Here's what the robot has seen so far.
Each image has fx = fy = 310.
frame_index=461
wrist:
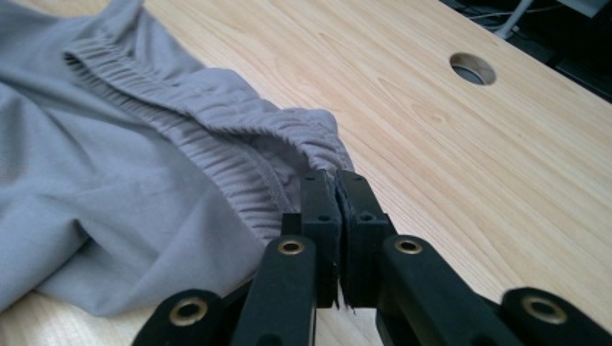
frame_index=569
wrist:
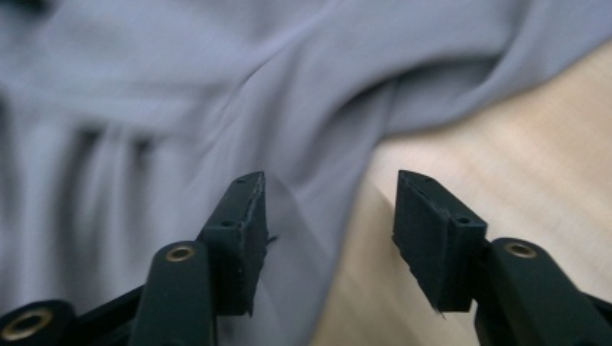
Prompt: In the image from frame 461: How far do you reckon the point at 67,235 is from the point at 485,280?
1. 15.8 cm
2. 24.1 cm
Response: 2.

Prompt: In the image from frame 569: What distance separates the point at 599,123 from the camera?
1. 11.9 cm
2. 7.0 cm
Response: 1.

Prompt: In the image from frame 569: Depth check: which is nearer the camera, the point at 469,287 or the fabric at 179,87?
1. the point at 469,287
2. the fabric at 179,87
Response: 1.

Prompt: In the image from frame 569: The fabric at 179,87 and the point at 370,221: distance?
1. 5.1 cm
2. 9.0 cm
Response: 2.

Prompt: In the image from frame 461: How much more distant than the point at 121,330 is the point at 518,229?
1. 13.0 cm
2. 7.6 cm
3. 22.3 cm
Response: 2.

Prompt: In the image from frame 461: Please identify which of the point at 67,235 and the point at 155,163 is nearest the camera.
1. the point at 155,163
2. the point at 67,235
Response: 2.

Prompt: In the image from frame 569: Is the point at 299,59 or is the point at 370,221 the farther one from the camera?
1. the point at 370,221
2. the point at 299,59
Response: 2.

